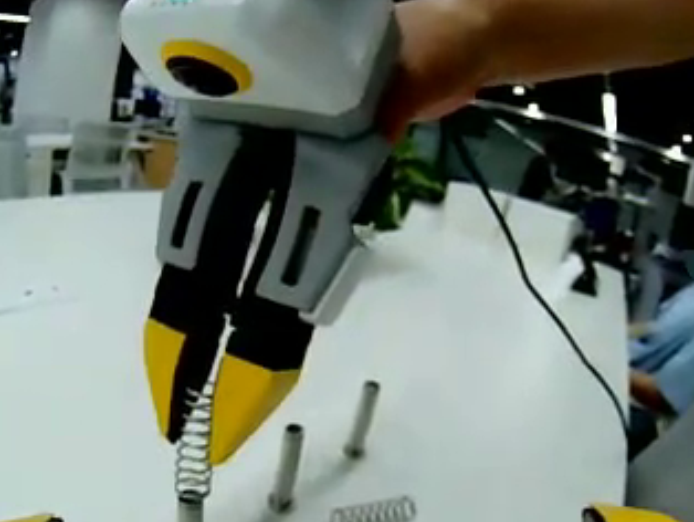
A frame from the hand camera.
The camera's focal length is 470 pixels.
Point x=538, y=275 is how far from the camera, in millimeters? 1120
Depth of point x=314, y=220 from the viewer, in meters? 0.157
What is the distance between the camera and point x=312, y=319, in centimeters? 15.3
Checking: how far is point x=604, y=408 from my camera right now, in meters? 0.470
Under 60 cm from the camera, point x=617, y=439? Yes
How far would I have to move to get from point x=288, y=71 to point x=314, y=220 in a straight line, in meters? 0.054
